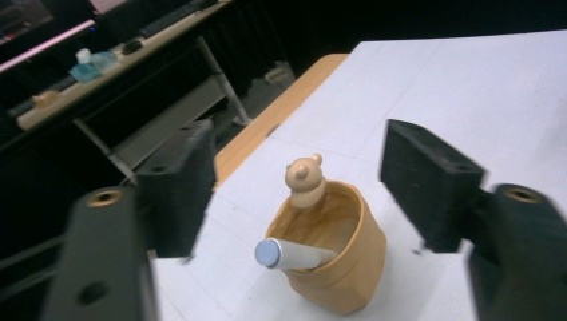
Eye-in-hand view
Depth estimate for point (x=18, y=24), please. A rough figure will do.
Somewhere near 114 cm.
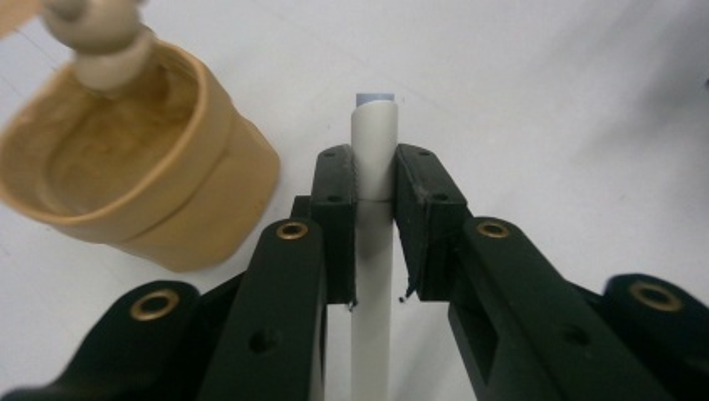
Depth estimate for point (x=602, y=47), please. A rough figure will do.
Somewhere near 22 cm.
